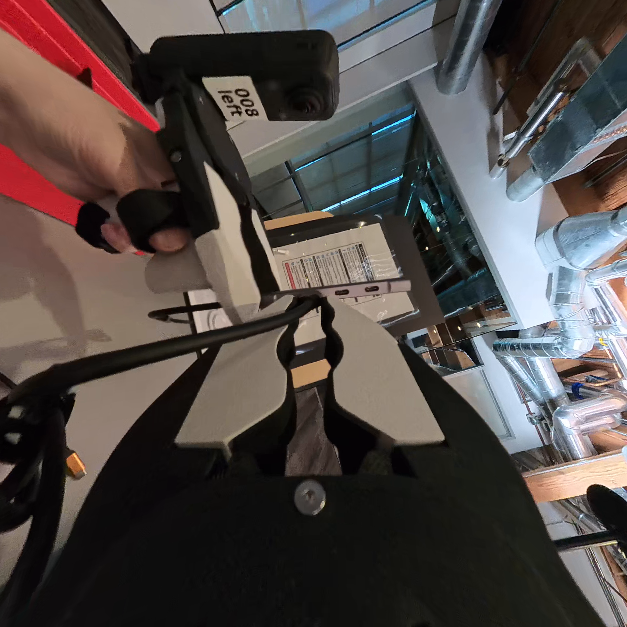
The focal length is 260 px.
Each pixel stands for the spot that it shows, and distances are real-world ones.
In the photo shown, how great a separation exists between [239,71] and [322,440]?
3.901m

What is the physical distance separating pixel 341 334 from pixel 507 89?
363.2cm

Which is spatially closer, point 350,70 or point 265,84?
point 265,84

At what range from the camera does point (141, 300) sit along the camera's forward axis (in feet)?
1.373

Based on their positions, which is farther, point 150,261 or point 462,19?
point 462,19

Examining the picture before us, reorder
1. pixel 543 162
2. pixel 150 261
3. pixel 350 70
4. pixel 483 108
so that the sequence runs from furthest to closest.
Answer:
pixel 350 70, pixel 483 108, pixel 543 162, pixel 150 261

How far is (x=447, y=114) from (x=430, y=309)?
3229mm

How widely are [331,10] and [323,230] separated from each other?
10.698ft

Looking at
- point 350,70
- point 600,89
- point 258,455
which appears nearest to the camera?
point 258,455

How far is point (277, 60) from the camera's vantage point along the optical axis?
0.145 m

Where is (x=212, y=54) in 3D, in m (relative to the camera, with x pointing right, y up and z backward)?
(-0.057, 0.147, -0.149)

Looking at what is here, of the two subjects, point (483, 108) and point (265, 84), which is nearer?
point (265, 84)

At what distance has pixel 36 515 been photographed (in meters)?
0.082

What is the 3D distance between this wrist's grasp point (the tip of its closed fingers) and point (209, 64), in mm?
147

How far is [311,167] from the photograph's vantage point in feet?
14.346

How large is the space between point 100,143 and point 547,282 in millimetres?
3252

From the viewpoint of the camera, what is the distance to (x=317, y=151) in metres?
4.085

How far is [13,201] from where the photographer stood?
0.956 feet

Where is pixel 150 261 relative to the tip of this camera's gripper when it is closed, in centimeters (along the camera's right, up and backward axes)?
(-9.0, 2.2, -0.2)

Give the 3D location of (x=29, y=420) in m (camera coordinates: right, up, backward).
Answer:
(-0.097, -0.037, -0.090)

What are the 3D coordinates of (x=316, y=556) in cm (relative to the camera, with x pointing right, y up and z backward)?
(0.0, -4.0, -4.3)

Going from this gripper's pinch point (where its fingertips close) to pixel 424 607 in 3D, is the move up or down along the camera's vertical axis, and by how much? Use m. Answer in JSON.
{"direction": "down", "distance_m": 0.049}

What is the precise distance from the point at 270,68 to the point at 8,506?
22.6cm

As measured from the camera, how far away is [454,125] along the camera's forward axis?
276.8 cm

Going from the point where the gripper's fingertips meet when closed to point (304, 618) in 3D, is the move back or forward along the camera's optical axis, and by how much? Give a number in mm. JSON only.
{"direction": "back", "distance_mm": 108}

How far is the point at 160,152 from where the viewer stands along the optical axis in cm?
15.5

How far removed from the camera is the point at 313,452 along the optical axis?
120.93 inches
